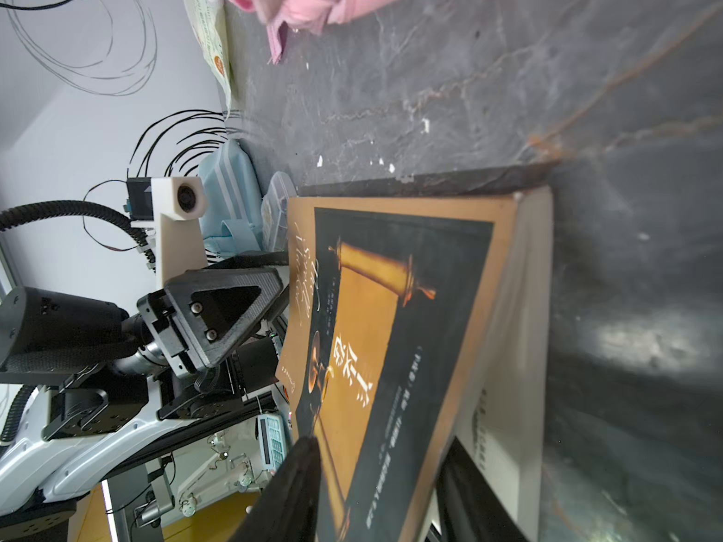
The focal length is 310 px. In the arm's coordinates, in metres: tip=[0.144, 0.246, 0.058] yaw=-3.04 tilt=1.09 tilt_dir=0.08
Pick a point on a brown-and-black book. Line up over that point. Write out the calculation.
Brown-and-black book: at (397, 333)
Going straight down, the gripper lands at: (401, 434)
Offset right in the image ≈ -0.019 m
Offset up in the image ≈ 0.021 m
Image right, in the arm's axes = (cos(yaw), sin(yaw)) = (cos(-3.04), sin(-3.04)) = (-0.995, -0.101)
Image up, in the arm's axes = (-sin(yaw), cos(yaw)) = (0.101, -0.995)
Move = offset right · image right + offset up · image up = -0.019 · (-0.995, -0.101) + 0.021 · (0.101, -0.995) = (0.021, -0.019) m
Target = tip + move = (0.144, 0.246) + (0.021, -0.019) = (0.165, 0.227) m
Distance to move = √(0.021² + (-0.019)²) = 0.028 m
Already lined up (within 0.02 m)? 0.028 ≥ 0.02, so no
